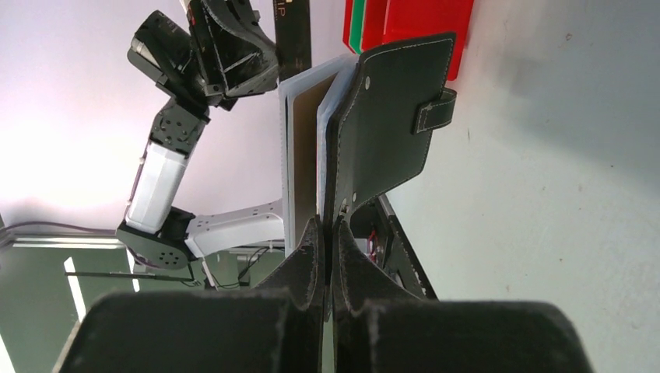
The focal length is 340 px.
[request] The surface at column 208, row 105 is it farther from camera than the surface at column 591, row 251?
A) Yes B) No
[reply] A
[request] How far off is the surface at column 343, row 143 from whoever took this picture?
A) 12.0 centimeters B) 43.4 centimeters C) 22.8 centimeters
[reply] A
[request] i need the depth for the surface at column 153, row 101
A) 78.5 centimeters B) 40.9 centimeters
[reply] A
[request] Guess how far the surface at column 624, row 116 is from the lens.
A) 8.5 centimeters B) 15.2 centimeters
[reply] B
[request] Along the viewing direction, how far away is the surface at column 338, row 246?
A) 21.3 centimeters B) 10.6 centimeters
[reply] B
